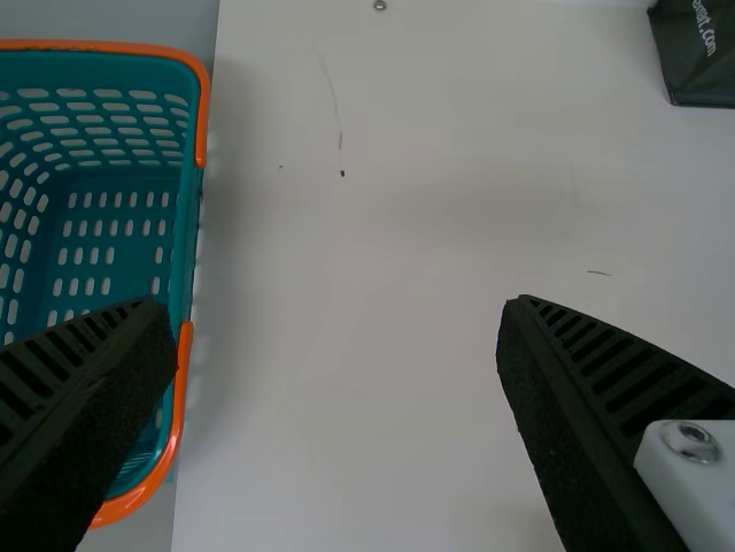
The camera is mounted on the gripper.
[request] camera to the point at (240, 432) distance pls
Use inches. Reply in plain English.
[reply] The point at (240, 432) has a depth from the camera of 13.8 in.
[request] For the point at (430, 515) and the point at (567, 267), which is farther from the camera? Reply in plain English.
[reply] As for the point at (430, 515) and the point at (567, 267), the farther away is the point at (567, 267).
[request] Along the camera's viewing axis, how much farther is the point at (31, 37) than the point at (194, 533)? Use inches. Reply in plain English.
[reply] The depth of the point at (31, 37) exceeds that of the point at (194, 533) by 7.7 in.
